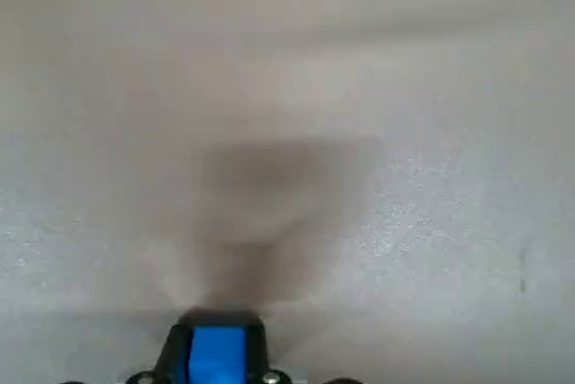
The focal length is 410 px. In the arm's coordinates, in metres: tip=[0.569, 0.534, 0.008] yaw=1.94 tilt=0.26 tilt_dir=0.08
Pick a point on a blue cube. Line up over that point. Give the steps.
Blue cube: pixel (216, 381)
Where the gripper would land: (219, 342)
Offset right in the image ≈ 0.003 m
Offset up in the image ≈ 0.012 m, ignoring height (the point only appears below the landing spot because of the viewpoint)
Image right, in the arm's axes = (cos(yaw), sin(yaw)) = (cos(1.94), sin(1.94)) = (-0.361, 0.933)
Image up, in the arm's axes = (-sin(yaw), cos(yaw)) = (-0.933, -0.361)
Move = offset right × image right + offset up × image up = 0.003 × (-0.361, 0.933) + 0.012 × (-0.933, -0.361) = (-0.012, -0.002) m
Target = tip + move = (0.569, 0.534) + (-0.012, -0.002) = (0.557, 0.532) m
Distance to move = √((-0.012)² + (-0.002)²) = 0.012 m
Lined up already (within 0.02 m)? 0.012 < 0.02, so yes
